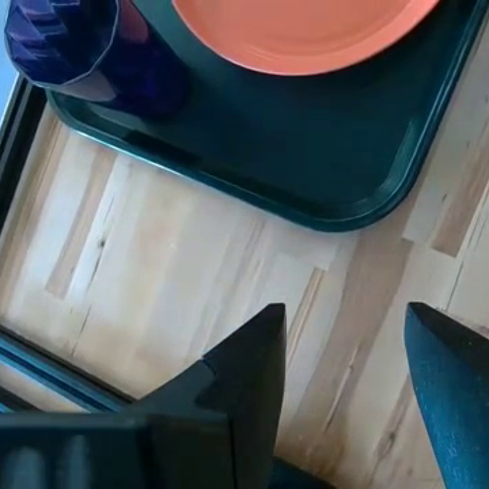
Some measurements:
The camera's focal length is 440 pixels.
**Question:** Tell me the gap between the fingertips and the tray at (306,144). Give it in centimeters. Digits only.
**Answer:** 27.5

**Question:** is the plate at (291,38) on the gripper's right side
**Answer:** no

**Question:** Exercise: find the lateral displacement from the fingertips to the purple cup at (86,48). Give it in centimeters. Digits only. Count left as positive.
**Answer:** +16.0

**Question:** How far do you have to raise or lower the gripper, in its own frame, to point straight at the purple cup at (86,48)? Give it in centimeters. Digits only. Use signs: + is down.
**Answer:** -8.2

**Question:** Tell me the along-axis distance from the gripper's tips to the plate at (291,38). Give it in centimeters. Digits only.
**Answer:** 30.3

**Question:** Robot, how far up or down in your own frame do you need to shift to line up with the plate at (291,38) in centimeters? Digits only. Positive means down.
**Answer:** -9.5

